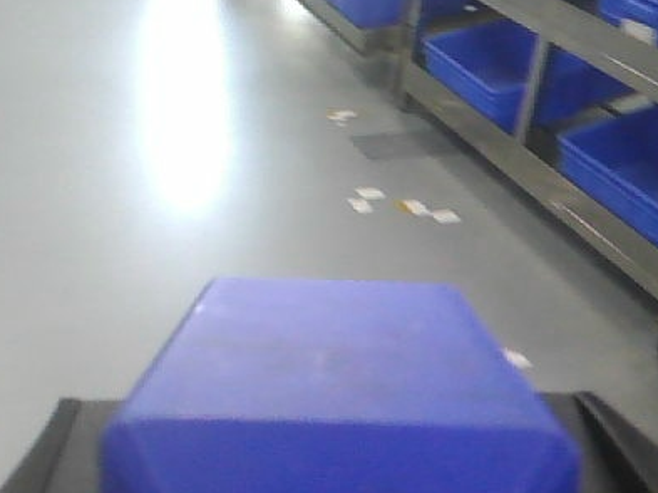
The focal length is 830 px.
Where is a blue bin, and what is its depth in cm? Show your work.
Location: (332, 450)
Edges: (101, 467), (576, 467)
Size in the image = 576 - 101 = 475 px
Actual size ≈ 4.5 cm
Distance from the camera = focal length * actual size / size in the image = 830 * 4.5 / 475 = 7.9 cm
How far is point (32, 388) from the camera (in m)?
1.518
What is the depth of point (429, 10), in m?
2.682
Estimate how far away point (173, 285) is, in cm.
182.7
